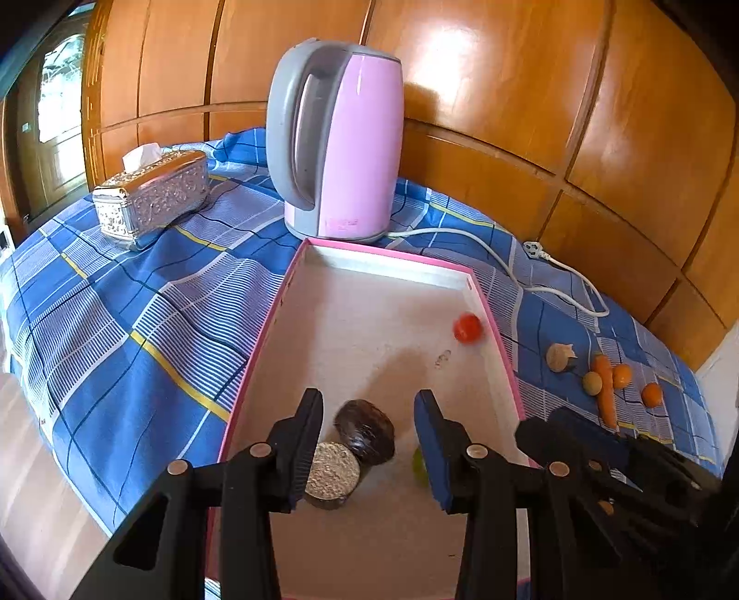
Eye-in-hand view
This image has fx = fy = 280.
Q: What's the actual width across the red tomato?
A: 28 millimeters or so.
Q: How far from the camera would you say the red tomato is?
A: I'd say 247 millimeters.
Q: How far from the camera would you say the small yellowish round fruit at (x=591, y=382) is?
A: The depth is 243 millimeters.
